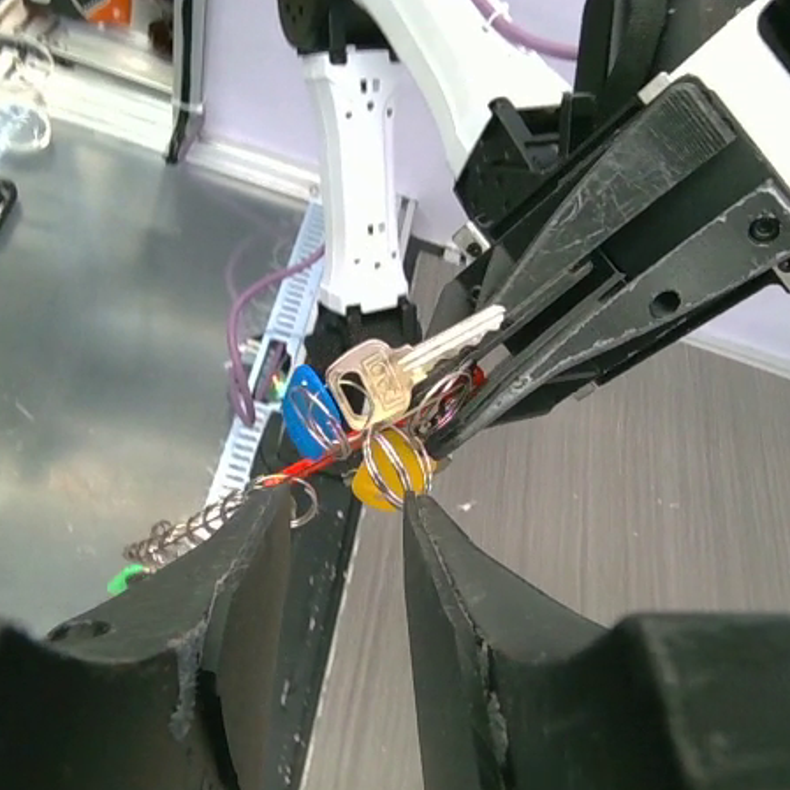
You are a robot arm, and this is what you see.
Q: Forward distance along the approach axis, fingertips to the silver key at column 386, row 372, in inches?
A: 1.8 in
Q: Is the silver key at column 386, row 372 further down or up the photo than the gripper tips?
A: up
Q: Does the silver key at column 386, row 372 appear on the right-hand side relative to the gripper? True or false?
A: true
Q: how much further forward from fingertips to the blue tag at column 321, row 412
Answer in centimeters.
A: 4.7 cm
